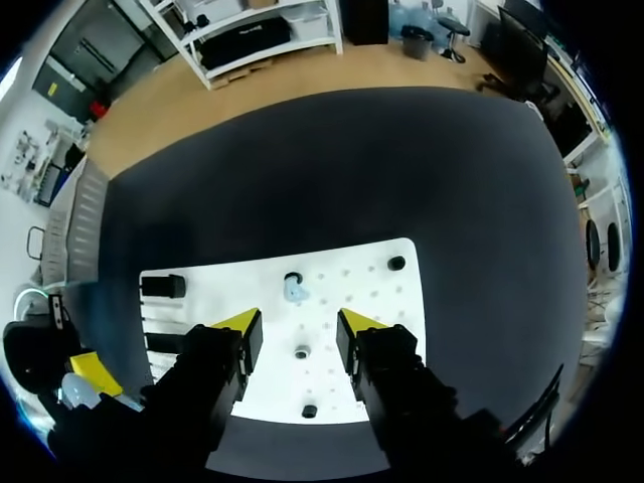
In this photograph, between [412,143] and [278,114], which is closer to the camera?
[412,143]

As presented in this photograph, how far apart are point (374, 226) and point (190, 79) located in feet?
8.391

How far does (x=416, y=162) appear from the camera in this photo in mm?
182

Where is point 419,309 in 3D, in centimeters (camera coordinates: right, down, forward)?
(8.9, 6.0, 14.8)

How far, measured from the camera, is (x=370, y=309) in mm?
155

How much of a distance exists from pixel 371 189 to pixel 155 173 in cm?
29.2

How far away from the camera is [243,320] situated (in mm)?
102

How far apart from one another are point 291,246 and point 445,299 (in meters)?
0.144

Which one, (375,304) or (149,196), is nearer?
(375,304)

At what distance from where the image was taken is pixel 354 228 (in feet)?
0.585

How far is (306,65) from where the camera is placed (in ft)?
4.152

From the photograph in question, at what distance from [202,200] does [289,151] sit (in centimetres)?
10.8

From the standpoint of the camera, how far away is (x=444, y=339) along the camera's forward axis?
141 millimetres

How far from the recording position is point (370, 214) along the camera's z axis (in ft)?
0.586

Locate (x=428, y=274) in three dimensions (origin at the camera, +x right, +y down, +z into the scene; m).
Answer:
(0.101, 0.033, 0.158)

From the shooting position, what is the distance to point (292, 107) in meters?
0.224

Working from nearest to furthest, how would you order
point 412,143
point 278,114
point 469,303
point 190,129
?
point 469,303, point 412,143, point 278,114, point 190,129

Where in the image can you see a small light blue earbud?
(293,290)
